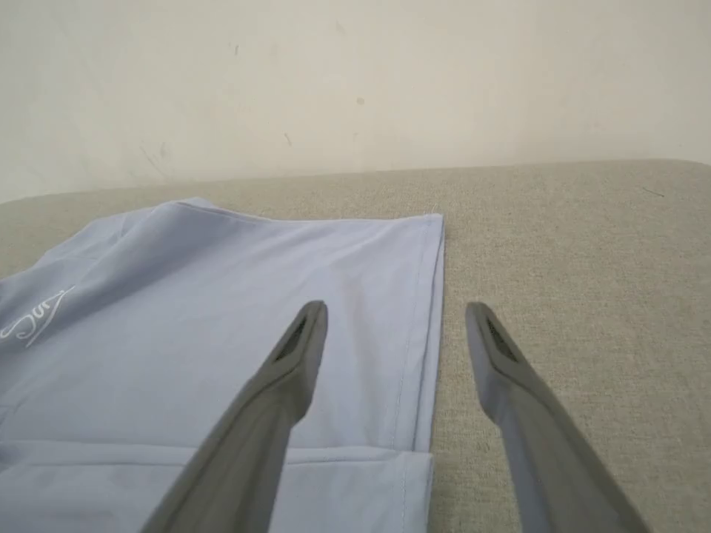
- is the point at column 46, row 102 more distant from the lens than the point at column 642, row 469
- yes
- In this picture, how far from the camera is the point at column 20, row 289?
- around 36.5 cm
- Report the point-to-point distance between the point at column 541, row 351 and the point at column 642, row 469.
- around 7.6 cm
